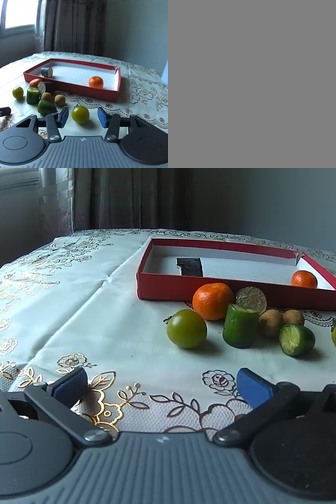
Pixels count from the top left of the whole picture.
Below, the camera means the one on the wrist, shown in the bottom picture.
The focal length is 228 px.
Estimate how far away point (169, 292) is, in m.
0.271
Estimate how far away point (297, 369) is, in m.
0.173
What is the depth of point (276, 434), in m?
0.056
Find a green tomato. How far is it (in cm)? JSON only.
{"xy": [187, 328], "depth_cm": 19.1}
